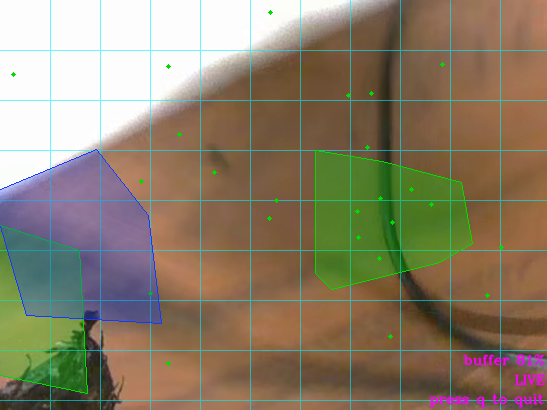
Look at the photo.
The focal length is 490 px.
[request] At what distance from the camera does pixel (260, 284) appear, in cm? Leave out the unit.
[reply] 19.7
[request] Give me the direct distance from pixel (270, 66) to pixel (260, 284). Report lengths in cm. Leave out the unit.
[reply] 9.9
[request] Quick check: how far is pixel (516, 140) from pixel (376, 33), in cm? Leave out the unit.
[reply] 8.1
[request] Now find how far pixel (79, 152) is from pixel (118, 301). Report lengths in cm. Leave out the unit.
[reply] 7.0
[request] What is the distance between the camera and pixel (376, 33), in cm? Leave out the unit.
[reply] 22.0
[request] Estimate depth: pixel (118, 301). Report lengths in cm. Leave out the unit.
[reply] 20.4
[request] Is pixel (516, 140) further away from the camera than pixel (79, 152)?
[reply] no
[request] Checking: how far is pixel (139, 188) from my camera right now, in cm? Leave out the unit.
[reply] 21.6
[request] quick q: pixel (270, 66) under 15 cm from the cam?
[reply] no
